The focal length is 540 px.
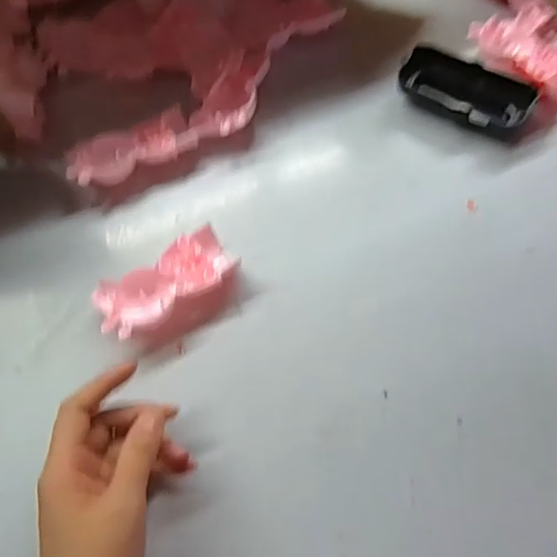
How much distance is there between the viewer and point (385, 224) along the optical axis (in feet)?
1.35

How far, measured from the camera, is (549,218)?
40.8 cm

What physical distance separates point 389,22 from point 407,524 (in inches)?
16.68

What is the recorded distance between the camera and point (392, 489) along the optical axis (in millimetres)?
342

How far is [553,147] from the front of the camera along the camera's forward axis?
439mm

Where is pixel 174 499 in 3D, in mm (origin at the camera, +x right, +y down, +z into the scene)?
(-66, 139, 341)

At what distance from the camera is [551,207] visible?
41.3cm

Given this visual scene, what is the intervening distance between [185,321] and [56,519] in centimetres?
14.4

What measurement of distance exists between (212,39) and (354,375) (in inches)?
11.84

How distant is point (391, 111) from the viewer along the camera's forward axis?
45.2 centimetres

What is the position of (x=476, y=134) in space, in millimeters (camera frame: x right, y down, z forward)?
(165, -120, 451)

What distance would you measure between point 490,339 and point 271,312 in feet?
0.50

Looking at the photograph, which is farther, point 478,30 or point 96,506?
point 478,30

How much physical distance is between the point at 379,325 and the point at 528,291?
0.358ft

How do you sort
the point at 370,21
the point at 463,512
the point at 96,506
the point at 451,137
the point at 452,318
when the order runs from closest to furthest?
the point at 96,506 < the point at 463,512 < the point at 452,318 < the point at 451,137 < the point at 370,21

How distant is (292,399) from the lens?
366mm

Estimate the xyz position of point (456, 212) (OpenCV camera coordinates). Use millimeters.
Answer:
(137, -50, 415)

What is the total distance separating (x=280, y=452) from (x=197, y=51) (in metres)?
0.32

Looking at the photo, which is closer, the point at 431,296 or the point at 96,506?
the point at 96,506

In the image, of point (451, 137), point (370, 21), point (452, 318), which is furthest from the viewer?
point (370, 21)

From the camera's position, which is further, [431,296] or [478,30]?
[478,30]

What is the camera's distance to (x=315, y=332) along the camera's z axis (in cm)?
38.1

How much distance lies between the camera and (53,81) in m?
0.48
